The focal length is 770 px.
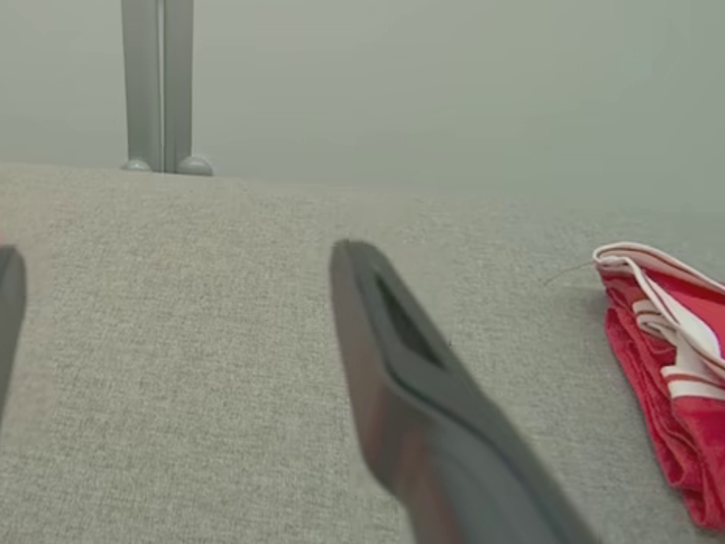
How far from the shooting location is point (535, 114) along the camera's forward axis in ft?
2.74

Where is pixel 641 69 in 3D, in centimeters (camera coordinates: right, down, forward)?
(25.8, -19.6, 81.5)

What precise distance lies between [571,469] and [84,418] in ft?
0.59

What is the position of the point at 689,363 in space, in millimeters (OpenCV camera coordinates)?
(119, 34, 337)

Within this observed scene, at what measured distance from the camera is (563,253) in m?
0.46

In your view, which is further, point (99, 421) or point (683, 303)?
point (683, 303)

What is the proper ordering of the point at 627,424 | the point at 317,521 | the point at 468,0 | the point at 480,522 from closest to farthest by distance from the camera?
1. the point at 480,522
2. the point at 317,521
3. the point at 627,424
4. the point at 468,0

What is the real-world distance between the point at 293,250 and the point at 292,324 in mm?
74

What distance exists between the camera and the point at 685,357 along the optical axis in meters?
0.34

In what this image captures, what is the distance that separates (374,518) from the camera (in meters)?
0.28

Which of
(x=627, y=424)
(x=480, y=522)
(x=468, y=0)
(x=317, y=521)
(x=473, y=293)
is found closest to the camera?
(x=480, y=522)

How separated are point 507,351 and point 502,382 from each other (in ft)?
0.07

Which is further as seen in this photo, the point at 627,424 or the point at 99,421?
the point at 627,424

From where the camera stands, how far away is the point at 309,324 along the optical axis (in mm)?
362

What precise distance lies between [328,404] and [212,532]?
7.6cm

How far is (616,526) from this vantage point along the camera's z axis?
295 mm

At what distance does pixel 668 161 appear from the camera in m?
0.87

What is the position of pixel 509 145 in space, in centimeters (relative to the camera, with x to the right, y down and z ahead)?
(14.3, -13.1, 85.1)

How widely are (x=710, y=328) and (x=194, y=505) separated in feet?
0.72

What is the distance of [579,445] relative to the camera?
32.5 cm

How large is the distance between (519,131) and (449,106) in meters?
0.07

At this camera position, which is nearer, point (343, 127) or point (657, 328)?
point (657, 328)

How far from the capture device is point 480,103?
2.710 feet
